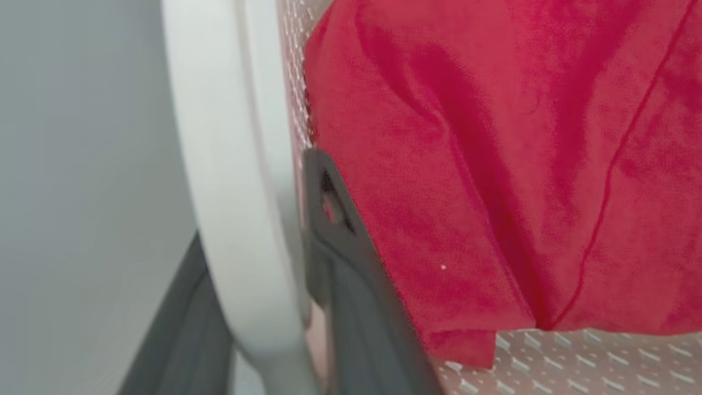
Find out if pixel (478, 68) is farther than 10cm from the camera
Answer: yes
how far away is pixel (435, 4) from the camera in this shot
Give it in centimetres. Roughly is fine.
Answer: 16
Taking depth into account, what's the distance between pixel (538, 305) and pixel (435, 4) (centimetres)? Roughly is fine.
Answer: 11
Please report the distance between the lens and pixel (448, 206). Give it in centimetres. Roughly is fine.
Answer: 17
